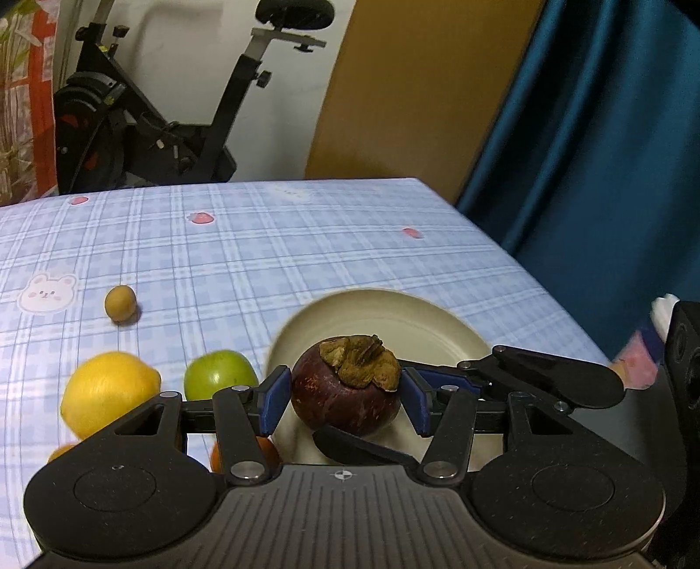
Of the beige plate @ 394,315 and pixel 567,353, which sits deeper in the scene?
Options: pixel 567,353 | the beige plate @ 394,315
pixel 567,353
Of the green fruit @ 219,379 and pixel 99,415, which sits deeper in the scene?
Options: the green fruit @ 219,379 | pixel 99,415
the green fruit @ 219,379
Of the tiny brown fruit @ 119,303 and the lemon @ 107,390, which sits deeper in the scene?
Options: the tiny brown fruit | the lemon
the tiny brown fruit
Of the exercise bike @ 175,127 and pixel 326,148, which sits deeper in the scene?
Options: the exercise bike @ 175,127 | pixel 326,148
the exercise bike @ 175,127
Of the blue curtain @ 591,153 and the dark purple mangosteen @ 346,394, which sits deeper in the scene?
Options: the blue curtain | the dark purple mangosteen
the blue curtain
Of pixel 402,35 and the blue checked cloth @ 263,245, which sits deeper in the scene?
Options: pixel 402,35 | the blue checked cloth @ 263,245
pixel 402,35
